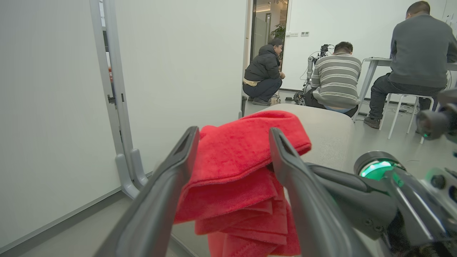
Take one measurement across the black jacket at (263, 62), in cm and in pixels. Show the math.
Actual span: about 36.9 cm
Edges: (251, 62), (279, 62)
Span in pixels = 279 - 251 = 28 px
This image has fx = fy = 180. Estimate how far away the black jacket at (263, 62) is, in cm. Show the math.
Depth = focal length * actual span / span in pixels = 180 * 36.9 / 28 = 237.2 cm
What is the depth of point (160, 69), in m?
0.831
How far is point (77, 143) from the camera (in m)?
0.619
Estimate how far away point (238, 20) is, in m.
1.247
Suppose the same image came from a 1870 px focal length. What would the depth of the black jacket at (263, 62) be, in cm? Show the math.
Depth = focal length * actual span / span in pixels = 1870 * 36.9 / 28 = 2464.4 cm
